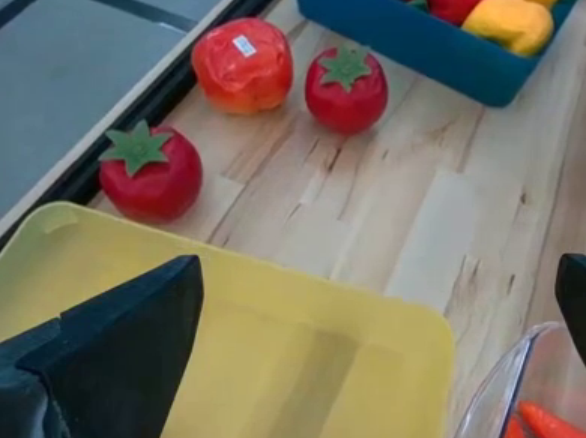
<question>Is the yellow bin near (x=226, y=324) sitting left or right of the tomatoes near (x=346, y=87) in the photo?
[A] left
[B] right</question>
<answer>[A]</answer>
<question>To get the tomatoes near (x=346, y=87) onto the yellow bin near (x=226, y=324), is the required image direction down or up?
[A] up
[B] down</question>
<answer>[B]</answer>
